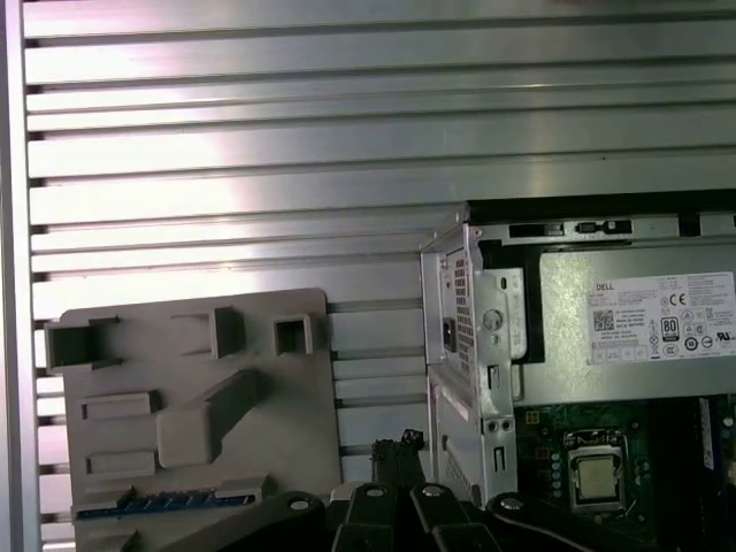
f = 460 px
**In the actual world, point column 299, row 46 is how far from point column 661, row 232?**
316 millimeters

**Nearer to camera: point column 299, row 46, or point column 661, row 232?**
point column 661, row 232

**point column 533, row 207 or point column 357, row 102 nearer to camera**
point column 533, row 207

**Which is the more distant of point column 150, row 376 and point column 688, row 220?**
point column 150, row 376

